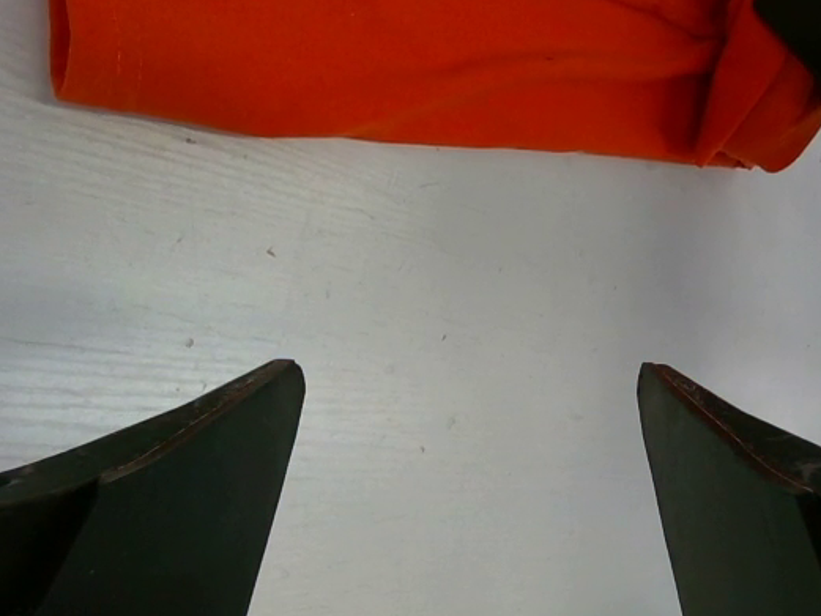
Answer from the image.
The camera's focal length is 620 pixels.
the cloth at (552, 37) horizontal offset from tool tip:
right 3.4 cm
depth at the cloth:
29.5 cm
